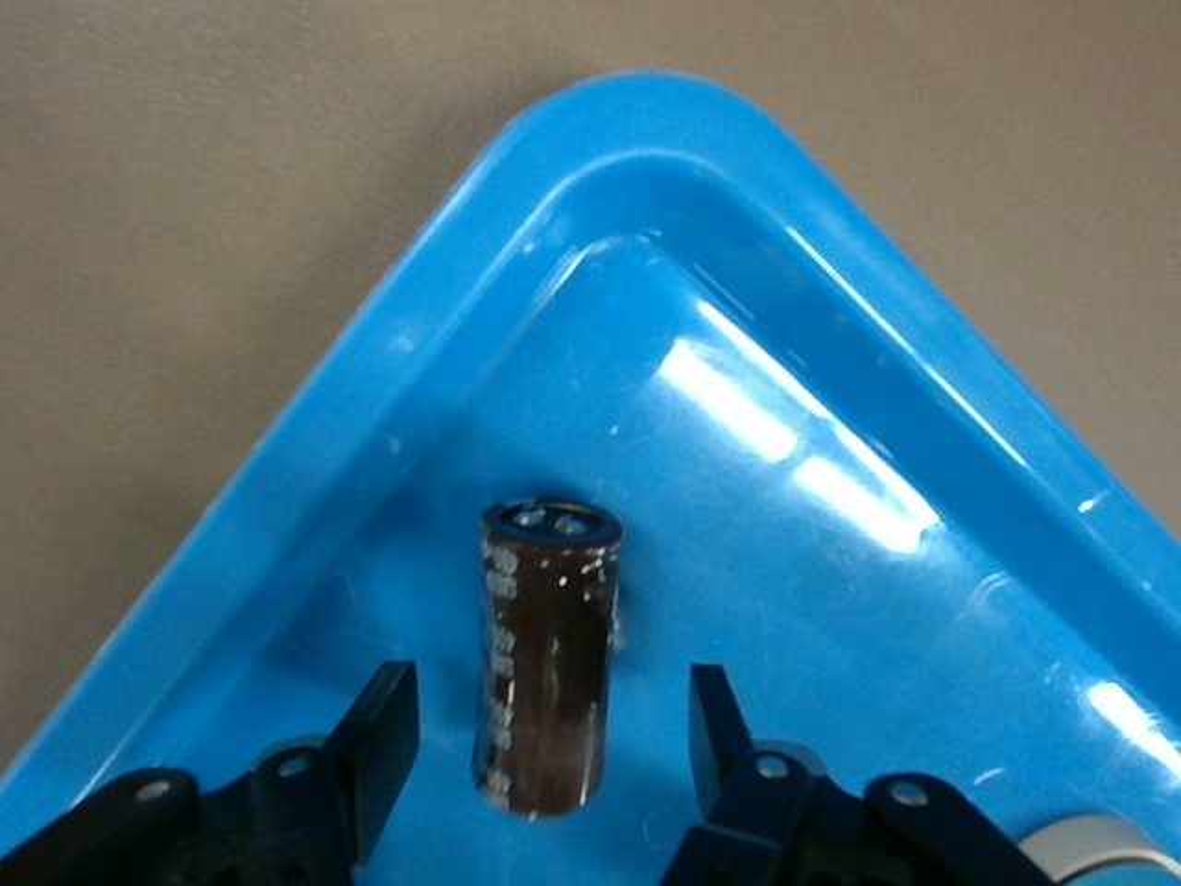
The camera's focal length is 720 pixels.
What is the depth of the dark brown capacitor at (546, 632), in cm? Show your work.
True size ≈ 6.5 cm
Edge pixels: (541, 819), (551, 498)
Apparent size = √((551 - 541)² + (819 - 498)²) = 321 px
Depth = focal length · true size / apparent size = 720 · 6.5 / 321 = 14.6 cm
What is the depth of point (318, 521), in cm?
13.2
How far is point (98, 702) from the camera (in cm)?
12.7
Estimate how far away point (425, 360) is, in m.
0.122
